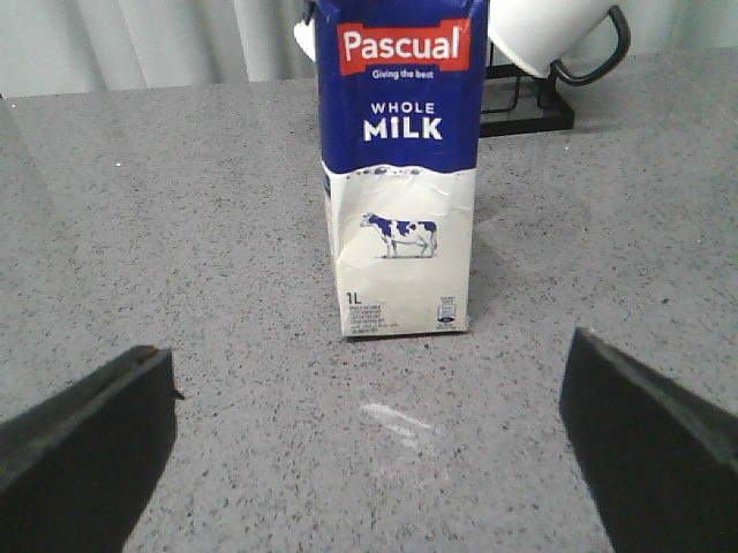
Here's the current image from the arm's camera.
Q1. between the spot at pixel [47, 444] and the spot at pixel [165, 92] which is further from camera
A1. spot at pixel [165, 92]

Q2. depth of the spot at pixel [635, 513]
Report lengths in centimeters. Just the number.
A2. 8.0

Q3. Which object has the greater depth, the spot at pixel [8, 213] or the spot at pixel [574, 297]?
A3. spot at pixel [8, 213]

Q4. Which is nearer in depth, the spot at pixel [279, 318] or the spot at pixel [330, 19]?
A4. spot at pixel [330, 19]

